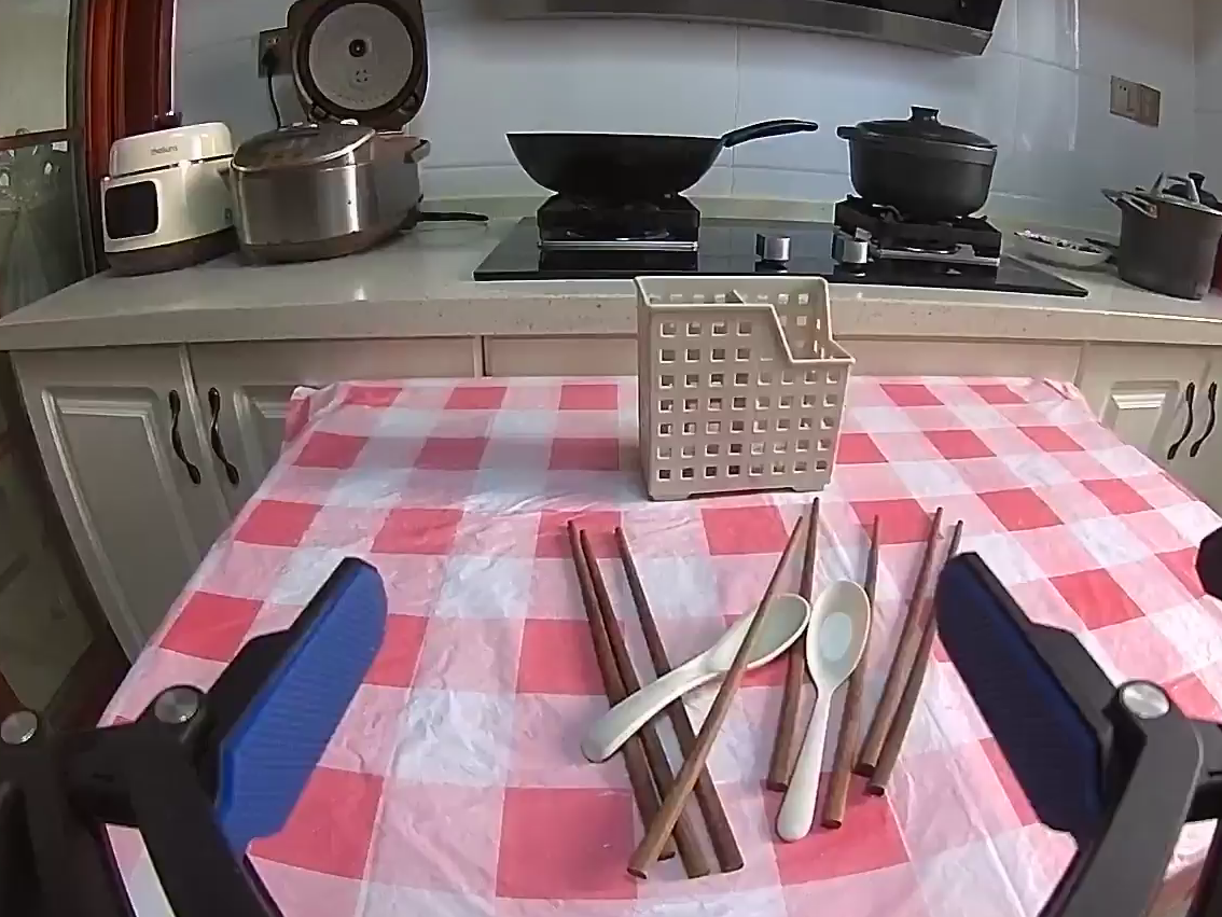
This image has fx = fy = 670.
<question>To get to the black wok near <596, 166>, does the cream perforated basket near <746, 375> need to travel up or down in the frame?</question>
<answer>Up.</answer>
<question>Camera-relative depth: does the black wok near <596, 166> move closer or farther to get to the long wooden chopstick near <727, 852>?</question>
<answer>Closer.</answer>
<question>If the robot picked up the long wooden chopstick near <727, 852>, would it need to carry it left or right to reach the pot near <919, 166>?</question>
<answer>Right.</answer>
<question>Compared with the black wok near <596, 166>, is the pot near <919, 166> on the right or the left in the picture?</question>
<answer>Right.</answer>
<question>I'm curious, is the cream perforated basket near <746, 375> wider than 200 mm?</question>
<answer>Nope.</answer>
